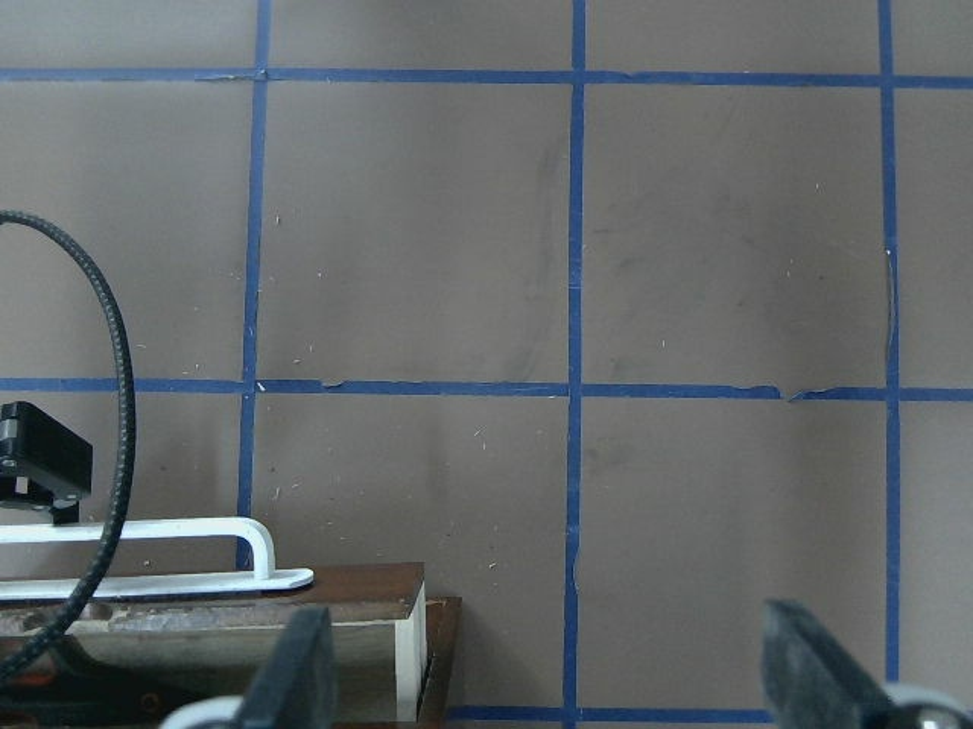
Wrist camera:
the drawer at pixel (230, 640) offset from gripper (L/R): Left 0.143 m
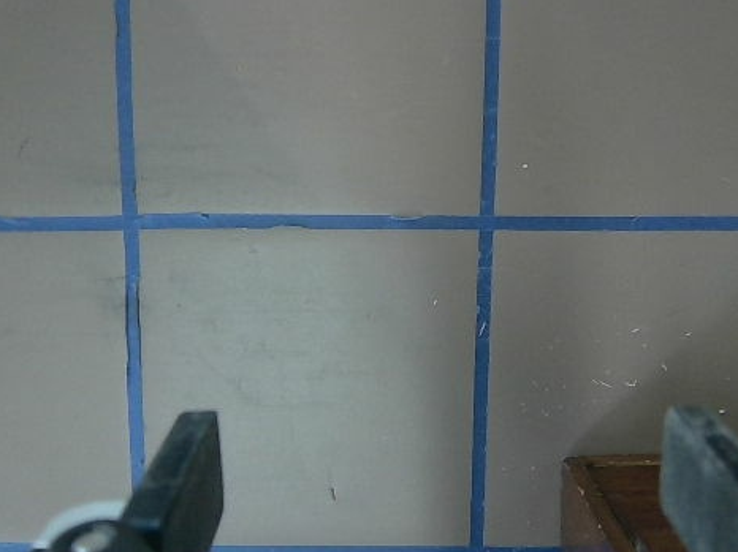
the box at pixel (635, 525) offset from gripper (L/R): Right 0.127 m
